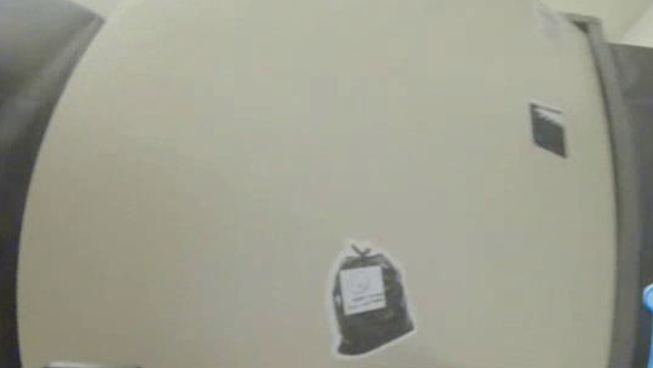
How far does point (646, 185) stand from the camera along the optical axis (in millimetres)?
564

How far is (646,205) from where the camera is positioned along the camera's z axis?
55.4cm

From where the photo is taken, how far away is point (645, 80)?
619mm

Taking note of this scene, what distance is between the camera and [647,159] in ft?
1.889

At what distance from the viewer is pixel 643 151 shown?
22.97 inches
